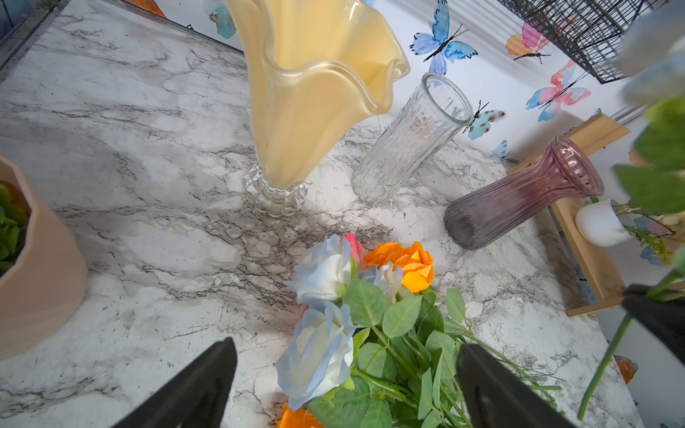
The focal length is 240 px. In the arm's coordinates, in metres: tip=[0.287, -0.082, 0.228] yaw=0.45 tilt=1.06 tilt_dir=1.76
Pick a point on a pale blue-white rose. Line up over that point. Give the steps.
Pale blue-white rose: pixel (312, 367)
Going straight down, the gripper lands at: (279, 361)
Gap right in the image ≈ 0.018 m
Gap up in the image ≈ -0.004 m
Image right, in the arm's axes = (cos(yaw), sin(yaw)) = (cos(0.45), sin(0.45)) = (0.900, 0.435)
Image up, in the arm's axes = (-sin(yaw), cos(yaw)) = (-0.435, 0.900)
Move = gap right · image right + gap up · image up = 0.018 · (0.900, 0.435) + (-0.004) · (-0.435, 0.900) = (0.018, 0.004) m
Target = tip + move = (0.287, -0.082) + (0.018, 0.004) = (0.305, -0.078) m
Distance to move = √(0.018² + 0.004²) = 0.018 m
Lined up before the move (within 0.02 m)? 0.018 < 0.02, so yes
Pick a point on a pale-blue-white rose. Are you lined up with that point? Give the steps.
Pale-blue-white rose: pixel (379, 275)
Going straight down, the gripper lands at: (279, 361)
Gap right in the image ≈ 0.086 m
Gap up in the image ≈ 0.073 m
Image right, in the arm's axes = (cos(yaw), sin(yaw)) = (cos(0.45), sin(0.45)) = (0.900, 0.435)
Image up, in the arm's axes = (-sin(yaw), cos(yaw)) = (-0.435, 0.900)
Move = gap right · image right + gap up · image up = 0.086 · (0.900, 0.435) + 0.073 · (-0.435, 0.900) = (0.046, 0.103) m
Target = tip + move = (0.287, -0.082) + (0.046, 0.103) = (0.333, 0.021) m
Distance to move = √(0.046² + 0.103²) = 0.113 m
Lined up (within 0.02 m)? 0.113 ≥ 0.02, so no
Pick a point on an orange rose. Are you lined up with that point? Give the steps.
Orange rose: pixel (412, 259)
Going straight down, the gripper lands at: (279, 361)
Gap right in the image ≈ 0.144 m
Gap up in the image ≈ 0.103 m
Image right, in the arm's axes = (cos(yaw), sin(yaw)) = (cos(0.45), sin(0.45)) = (0.900, 0.435)
Image up, in the arm's axes = (-sin(yaw), cos(yaw)) = (-0.435, 0.900)
Move = gap right · image right + gap up · image up = 0.144 · (0.900, 0.435) + 0.103 · (-0.435, 0.900) = (0.085, 0.155) m
Target = tip + move = (0.287, -0.082) + (0.085, 0.155) = (0.372, 0.073) m
Distance to move = √(0.085² + 0.155²) = 0.177 m
Lined up (within 0.02 m)? 0.177 ≥ 0.02, so no
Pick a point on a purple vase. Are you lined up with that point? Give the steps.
Purple vase: pixel (486, 213)
Going straight down, the gripper lands at: (279, 361)
Gap right in the image ≈ 0.319 m
Gap up in the image ≈ 0.210 m
Image right, in the arm's axes = (cos(yaw), sin(yaw)) = (cos(0.45), sin(0.45)) = (0.900, 0.435)
Image up, in the arm's axes = (-sin(yaw), cos(yaw)) = (-0.435, 0.900)
Move = gap right · image right + gap up · image up = 0.319 · (0.900, 0.435) + 0.210 · (-0.435, 0.900) = (0.196, 0.328) m
Target = tip + move = (0.287, -0.082) + (0.196, 0.328) = (0.483, 0.246) m
Distance to move = √(0.196² + 0.328²) = 0.382 m
Lined up (within 0.02 m)? 0.382 ≥ 0.02, so no
